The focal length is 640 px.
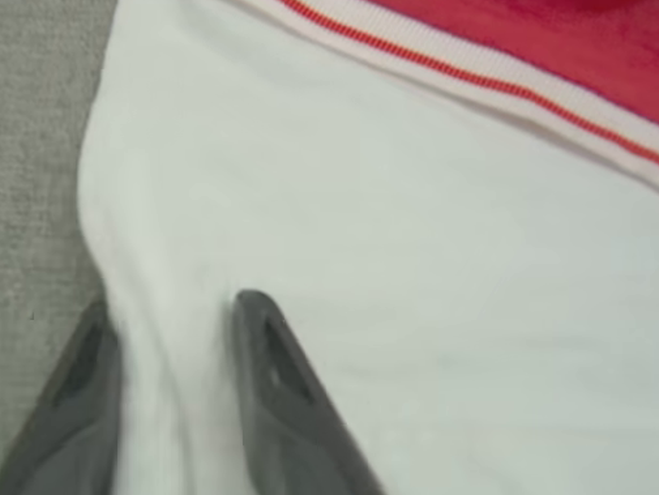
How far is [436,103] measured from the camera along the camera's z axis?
0.136 metres

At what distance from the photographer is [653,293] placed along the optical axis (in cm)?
12.1

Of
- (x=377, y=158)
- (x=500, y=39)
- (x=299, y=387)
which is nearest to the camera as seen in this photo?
(x=299, y=387)

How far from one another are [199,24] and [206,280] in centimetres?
6.3

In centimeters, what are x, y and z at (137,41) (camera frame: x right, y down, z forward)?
(-4.0, -4.3, 13.0)

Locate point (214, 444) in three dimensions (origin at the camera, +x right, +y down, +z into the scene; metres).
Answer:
(-0.016, 0.028, 0.088)

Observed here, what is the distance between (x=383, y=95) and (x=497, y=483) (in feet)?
0.251

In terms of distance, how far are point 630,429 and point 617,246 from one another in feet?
0.113

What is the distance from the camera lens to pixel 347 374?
0.325 ft

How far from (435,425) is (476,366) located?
0.042ft

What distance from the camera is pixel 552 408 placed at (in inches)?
4.13

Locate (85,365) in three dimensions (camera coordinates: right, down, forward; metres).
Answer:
(-0.033, 0.016, 0.081)

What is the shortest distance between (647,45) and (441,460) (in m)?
0.109

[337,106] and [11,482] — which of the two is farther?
[337,106]

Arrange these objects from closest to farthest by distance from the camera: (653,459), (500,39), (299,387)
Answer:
(299,387) < (653,459) < (500,39)

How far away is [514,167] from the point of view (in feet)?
0.432

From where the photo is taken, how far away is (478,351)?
4.21 inches

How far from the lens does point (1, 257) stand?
0.313ft

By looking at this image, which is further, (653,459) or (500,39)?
(500,39)

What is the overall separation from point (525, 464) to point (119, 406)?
5.9 centimetres

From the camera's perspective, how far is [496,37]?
0.487 feet

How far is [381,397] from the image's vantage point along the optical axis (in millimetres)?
98
